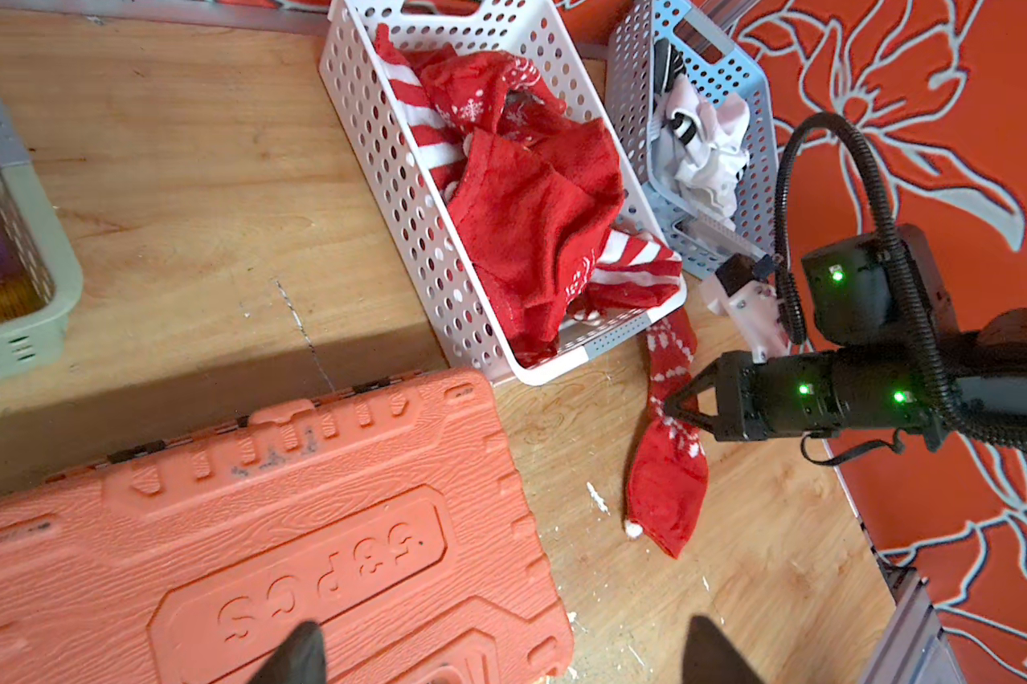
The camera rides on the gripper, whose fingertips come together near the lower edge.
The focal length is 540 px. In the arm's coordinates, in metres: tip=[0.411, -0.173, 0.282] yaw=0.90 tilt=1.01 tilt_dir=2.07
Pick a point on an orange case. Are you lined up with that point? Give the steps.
Orange case: at (237, 582)
Where the gripper would land, going straight down: (270, 616)
Offset right in the picture ≈ -0.018 m
Offset up in the picture ≈ 0.014 m
Picture right, in the arm's axes = (cos(yaw), sin(yaw)) = (cos(0.90), sin(0.90)) = (0.622, 0.783)
Picture up, in the arm's axes = (-sin(yaw), cos(yaw)) = (-0.783, 0.622)
Move = offset right × picture right + offset up × picture up = -0.018 × (0.622, 0.783) + 0.014 × (-0.783, 0.622) = (-0.022, -0.005) m
Target = tip + move = (0.411, -0.173) + (-0.022, -0.005) = (0.389, -0.178) m
Distance to move = √((-0.022)² + (-0.005)²) = 0.023 m
Lined up (within 0.02 m)? 0.023 ≥ 0.02, so no
